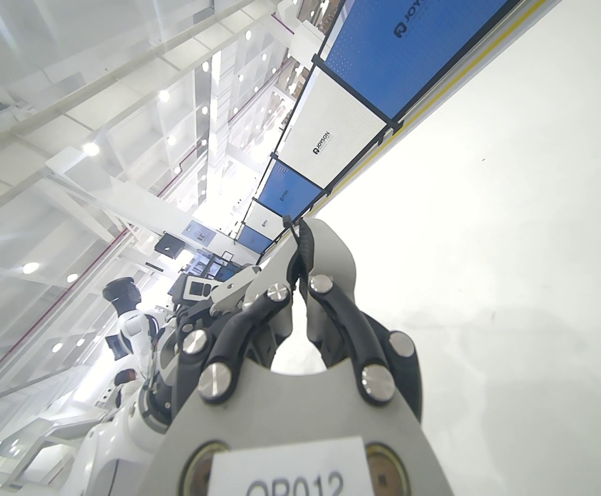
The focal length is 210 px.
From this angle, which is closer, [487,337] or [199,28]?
[487,337]

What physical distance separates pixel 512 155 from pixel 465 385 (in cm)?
21.3

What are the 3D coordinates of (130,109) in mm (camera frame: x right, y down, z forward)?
(-2480, -1665, 2820)

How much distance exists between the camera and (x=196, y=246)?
139.19 inches

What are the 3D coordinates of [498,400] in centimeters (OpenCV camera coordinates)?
(11.4, 10.4, 13.0)

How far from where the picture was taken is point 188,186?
516.2 cm

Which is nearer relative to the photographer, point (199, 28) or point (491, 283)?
point (491, 283)

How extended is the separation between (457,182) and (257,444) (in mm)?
296

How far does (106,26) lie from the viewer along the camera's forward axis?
8.317 ft

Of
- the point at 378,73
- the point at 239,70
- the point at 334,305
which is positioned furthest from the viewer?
the point at 239,70

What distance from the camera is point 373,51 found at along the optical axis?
1326 mm

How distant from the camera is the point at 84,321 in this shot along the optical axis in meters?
4.261

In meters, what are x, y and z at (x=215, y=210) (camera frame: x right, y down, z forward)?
(-2.522, -0.564, 5.331)

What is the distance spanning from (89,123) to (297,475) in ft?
13.070

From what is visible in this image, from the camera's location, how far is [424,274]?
227 mm

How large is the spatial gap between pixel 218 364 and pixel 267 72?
22.542 feet

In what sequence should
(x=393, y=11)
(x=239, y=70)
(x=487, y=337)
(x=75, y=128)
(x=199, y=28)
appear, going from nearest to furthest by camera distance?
1. (x=487, y=337)
2. (x=393, y=11)
3. (x=75, y=128)
4. (x=199, y=28)
5. (x=239, y=70)

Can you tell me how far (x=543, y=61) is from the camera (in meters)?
0.229

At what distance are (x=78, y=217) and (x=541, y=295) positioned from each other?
4.956 m

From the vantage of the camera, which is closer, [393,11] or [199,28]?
[393,11]

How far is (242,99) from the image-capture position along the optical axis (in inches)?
205.13

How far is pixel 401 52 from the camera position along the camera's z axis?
1290mm

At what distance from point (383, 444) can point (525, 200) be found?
217 mm
